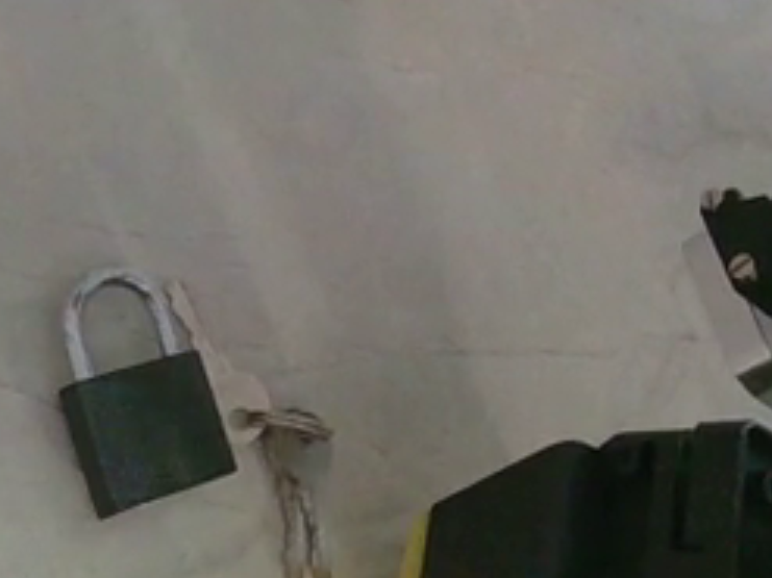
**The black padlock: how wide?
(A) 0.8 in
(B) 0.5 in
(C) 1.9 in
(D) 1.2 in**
(D)

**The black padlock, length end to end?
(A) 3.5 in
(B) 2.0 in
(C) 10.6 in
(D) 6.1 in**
(B)

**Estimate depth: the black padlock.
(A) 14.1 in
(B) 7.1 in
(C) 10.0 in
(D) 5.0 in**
(C)

